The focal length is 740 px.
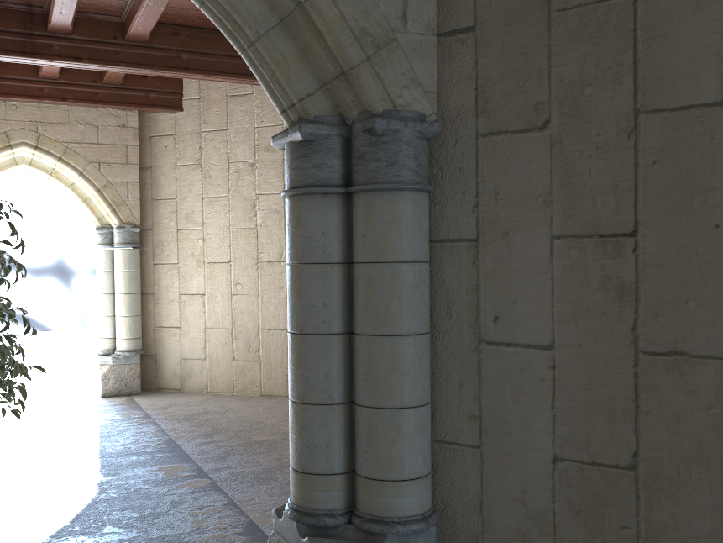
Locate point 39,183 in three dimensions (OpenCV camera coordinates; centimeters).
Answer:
(-392, -107, 897)

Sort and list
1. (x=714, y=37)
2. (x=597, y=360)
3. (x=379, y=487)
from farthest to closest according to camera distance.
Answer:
(x=379, y=487) → (x=597, y=360) → (x=714, y=37)

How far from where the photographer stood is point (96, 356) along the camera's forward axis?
772 cm

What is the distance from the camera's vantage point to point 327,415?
2431 mm

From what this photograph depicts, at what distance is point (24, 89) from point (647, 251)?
6.60 metres

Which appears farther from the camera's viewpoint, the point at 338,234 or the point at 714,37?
the point at 338,234

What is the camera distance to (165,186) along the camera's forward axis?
7.82 meters

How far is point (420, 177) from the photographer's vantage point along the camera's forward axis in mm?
2396

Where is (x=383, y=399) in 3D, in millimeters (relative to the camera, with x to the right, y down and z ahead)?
(69, 408, 2359)

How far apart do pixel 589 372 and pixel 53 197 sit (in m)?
8.22

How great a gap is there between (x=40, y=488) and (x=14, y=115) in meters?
4.26

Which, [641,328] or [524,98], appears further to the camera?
[524,98]

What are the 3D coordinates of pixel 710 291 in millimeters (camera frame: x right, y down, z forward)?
(942, 54, 2038)

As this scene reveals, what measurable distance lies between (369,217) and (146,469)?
309cm

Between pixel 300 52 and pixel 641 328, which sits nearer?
pixel 641 328

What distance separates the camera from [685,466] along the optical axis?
2076mm

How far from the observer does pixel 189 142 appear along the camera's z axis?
772 cm

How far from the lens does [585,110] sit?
2236mm

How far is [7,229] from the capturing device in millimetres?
8810

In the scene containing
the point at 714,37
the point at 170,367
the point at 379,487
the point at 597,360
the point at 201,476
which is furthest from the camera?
the point at 170,367

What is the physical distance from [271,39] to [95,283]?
24.8 ft

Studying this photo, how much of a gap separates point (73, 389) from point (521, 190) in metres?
6.90

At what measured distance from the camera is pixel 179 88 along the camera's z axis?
25.3ft
